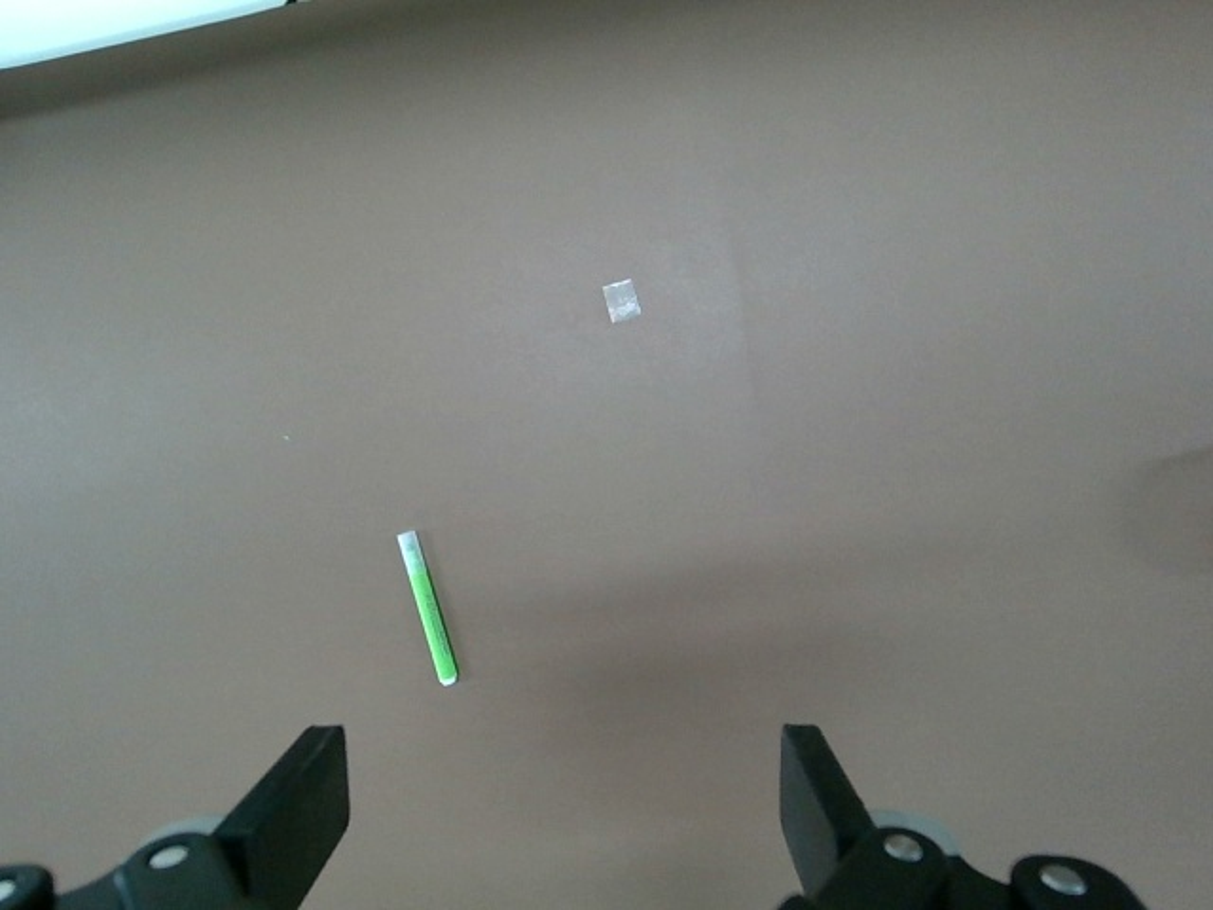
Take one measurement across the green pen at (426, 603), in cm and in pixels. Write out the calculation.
True size ≈ 13.2 cm
Edge pixels: (405, 531), (450, 682)
Apparent size = √((450 − 405)² + (682 − 531)²) = 158 px
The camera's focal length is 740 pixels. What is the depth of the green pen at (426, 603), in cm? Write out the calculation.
Depth = focal length × true size ÷ apparent size = 740 × 13.2 ÷ 158 = 61.8 cm
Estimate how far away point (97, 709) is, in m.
0.655
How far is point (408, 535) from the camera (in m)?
0.612
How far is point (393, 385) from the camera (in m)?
0.605
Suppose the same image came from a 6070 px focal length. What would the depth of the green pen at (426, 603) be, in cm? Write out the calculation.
Depth = focal length × true size ÷ apparent size = 6070 × 13.2 ÷ 158 = 507.1 cm
